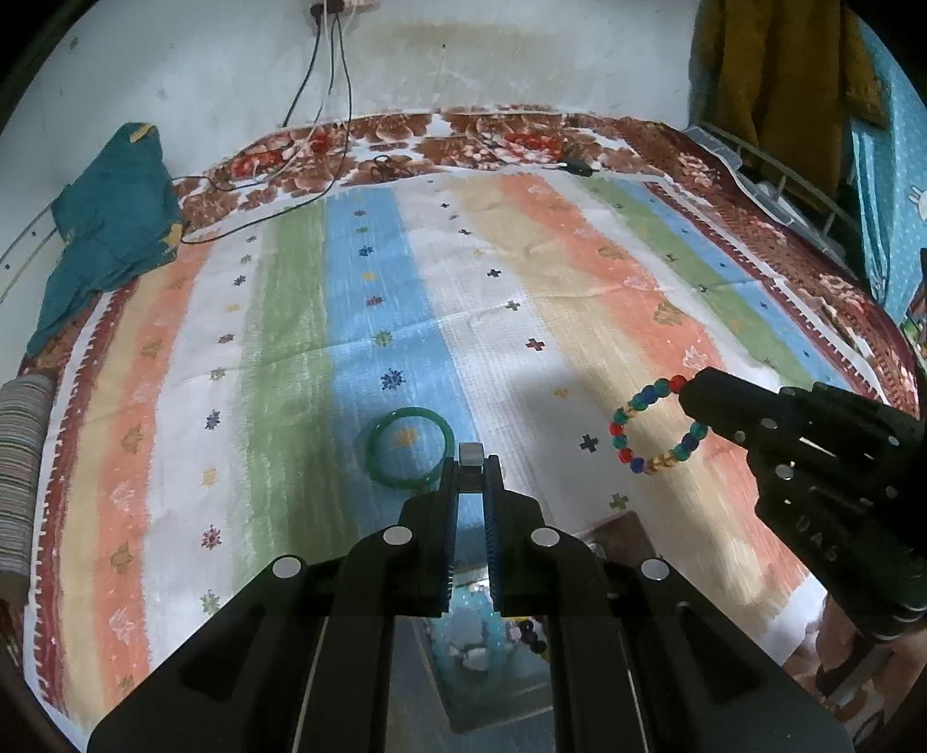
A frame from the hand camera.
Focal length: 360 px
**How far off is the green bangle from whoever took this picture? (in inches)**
Roughly 10.6 inches.

